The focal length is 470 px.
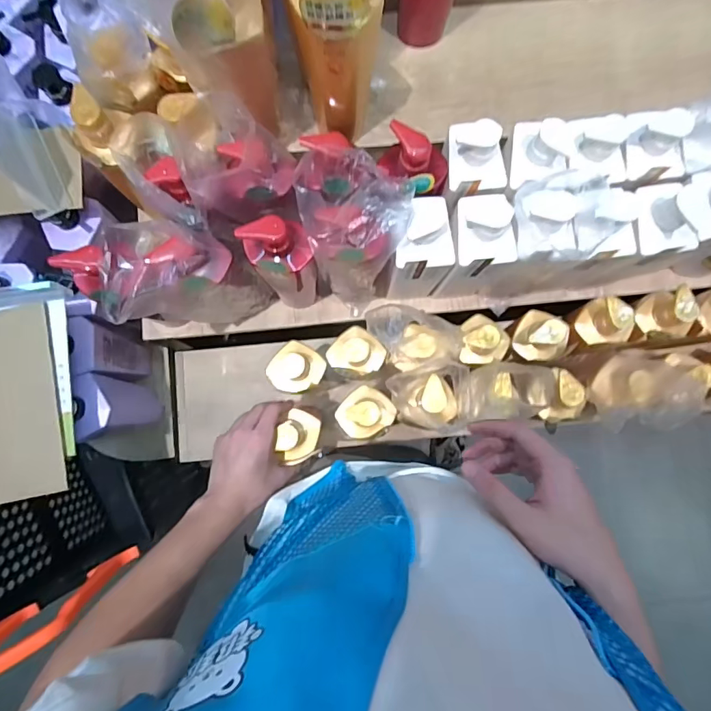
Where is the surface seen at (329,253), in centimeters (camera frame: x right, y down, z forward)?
(-2.9, -11.5, 53.0)

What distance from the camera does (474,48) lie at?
645 millimetres

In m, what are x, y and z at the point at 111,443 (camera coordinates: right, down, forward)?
(-0.431, 0.155, 0.827)

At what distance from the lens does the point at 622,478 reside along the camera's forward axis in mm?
1760

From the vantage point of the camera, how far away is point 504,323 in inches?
30.27

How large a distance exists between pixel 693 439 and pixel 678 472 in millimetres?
132

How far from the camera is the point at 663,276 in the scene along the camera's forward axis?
2.423 feet

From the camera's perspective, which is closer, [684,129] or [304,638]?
[304,638]

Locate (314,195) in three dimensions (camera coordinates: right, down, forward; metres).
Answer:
(-0.041, -0.161, 0.473)

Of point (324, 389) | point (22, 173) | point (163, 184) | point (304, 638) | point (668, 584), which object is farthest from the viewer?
point (668, 584)

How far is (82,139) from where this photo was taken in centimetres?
56.7

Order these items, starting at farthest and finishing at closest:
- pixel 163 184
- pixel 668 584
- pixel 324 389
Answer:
pixel 668 584
pixel 324 389
pixel 163 184

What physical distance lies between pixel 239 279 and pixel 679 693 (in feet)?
7.202

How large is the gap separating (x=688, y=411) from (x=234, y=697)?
1.992 feet

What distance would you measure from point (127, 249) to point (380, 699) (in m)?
0.497

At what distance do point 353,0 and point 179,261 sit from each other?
11.29 inches

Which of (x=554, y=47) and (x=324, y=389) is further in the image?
(x=324, y=389)

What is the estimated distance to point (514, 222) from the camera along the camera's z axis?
0.536 m

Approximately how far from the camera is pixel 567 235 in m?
0.553

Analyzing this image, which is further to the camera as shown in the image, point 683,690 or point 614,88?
point 683,690

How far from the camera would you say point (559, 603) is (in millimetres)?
340

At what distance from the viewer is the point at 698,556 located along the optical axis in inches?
63.32

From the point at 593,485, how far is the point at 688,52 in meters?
1.566
